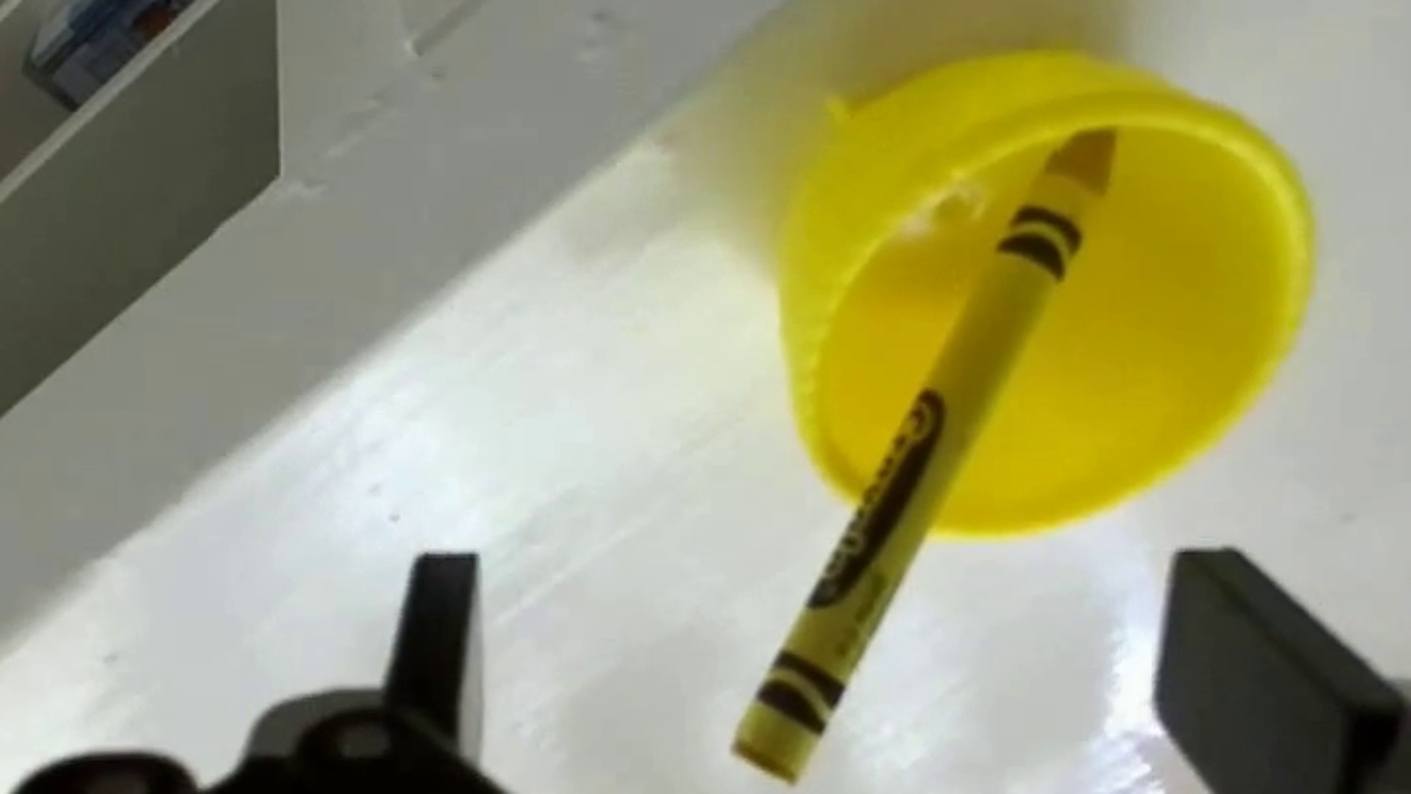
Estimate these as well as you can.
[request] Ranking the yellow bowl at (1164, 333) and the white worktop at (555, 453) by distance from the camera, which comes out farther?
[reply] Probably the white worktop.
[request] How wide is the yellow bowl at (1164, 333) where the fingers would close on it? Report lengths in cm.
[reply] I'd put it at 5.7 centimeters.
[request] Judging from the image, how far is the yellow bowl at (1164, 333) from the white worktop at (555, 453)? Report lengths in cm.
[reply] About 8.0 centimeters.
